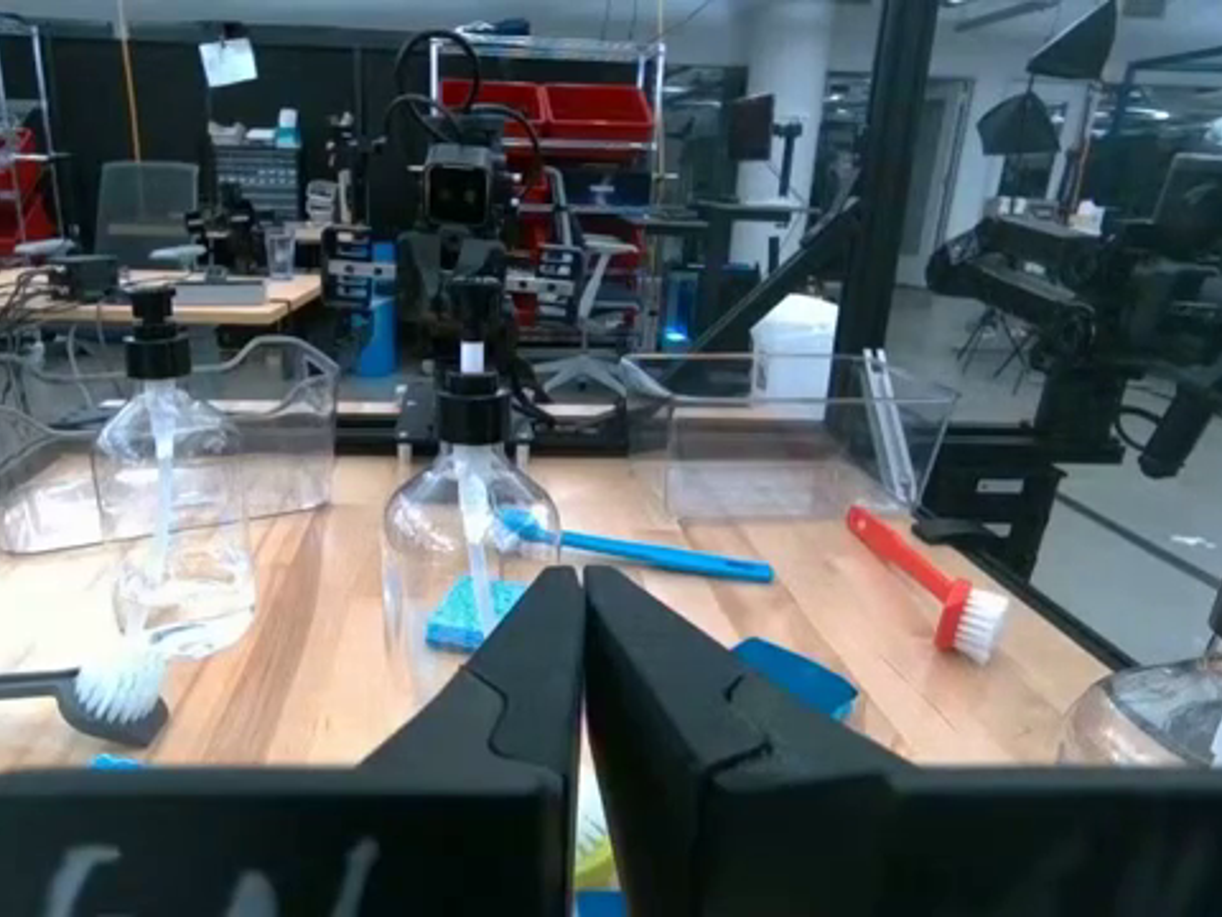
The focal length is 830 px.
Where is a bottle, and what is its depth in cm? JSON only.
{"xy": [166, 444], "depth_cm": 40.8}
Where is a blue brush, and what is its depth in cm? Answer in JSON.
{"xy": [670, 559], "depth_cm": 55.5}
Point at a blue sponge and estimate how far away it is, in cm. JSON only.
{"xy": [456, 625], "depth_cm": 31.4}
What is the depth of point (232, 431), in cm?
43.7
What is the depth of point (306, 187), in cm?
459.7
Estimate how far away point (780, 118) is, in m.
4.196
